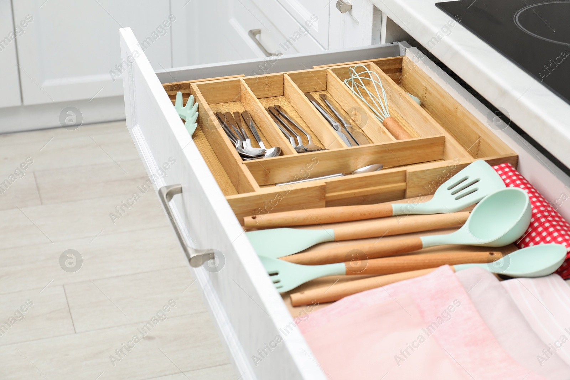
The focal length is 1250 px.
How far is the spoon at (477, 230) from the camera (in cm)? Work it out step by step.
Edge pixels: (285, 260), (530, 202)
Actual size parallel to the image plane ≈ 30.7 cm
Size in pixels = √((530 - 285)² + (260 - 202)²) = 252 px
Depth = focal length × actual size / size in pixels = 1250 × 30.7 / 252 = 152.3 cm
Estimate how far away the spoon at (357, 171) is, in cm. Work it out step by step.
Edge pixels: (276, 184), (382, 166)
Actual size parallel to the image plane ≈ 14.1 cm
Size in pixels = √((382 - 276)² + (184 - 166)²) = 108 px
Depth = focal length × actual size / size in pixels = 1250 × 14.1 / 108 = 163.2 cm
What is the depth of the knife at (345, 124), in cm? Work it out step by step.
Edge pixels: (324, 93), (364, 144)
Actual size parallel to the image plane ≈ 9.1 cm
Size in pixels = √((364 - 324)² + (144 - 93)²) = 65 px
Depth = focal length × actual size / size in pixels = 1250 × 9.1 / 65 = 175.0 cm
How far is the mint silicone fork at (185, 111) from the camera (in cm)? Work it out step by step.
Edge pixels: (177, 91), (196, 126)
Actual size parallel to the image plane ≈ 5.4 cm
Size in pixels = √((196 - 177)² + (126 - 91)²) = 40 px
Depth = focal length × actual size / size in pixels = 1250 × 5.4 / 40 = 168.8 cm
